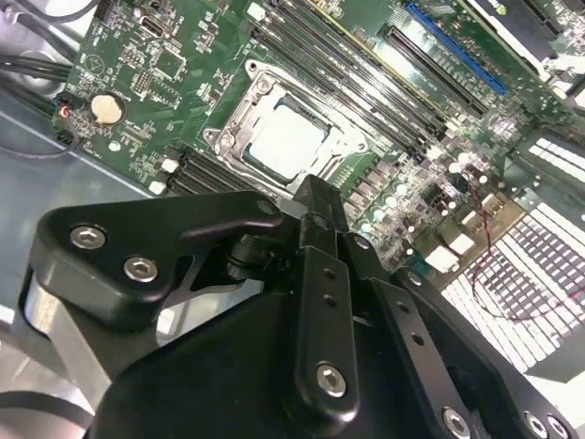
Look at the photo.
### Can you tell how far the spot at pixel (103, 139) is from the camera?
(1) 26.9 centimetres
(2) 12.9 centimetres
(1)

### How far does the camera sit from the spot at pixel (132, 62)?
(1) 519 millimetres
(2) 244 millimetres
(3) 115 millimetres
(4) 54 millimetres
(2)

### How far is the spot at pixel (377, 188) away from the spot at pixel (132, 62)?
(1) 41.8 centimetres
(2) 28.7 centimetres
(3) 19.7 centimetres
(3)

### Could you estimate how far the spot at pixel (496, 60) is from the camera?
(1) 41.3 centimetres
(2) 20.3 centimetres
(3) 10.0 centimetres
(2)

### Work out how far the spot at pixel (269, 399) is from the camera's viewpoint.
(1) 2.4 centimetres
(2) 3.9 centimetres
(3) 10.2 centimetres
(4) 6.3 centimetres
(4)

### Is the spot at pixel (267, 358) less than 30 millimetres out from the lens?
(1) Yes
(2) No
(2)

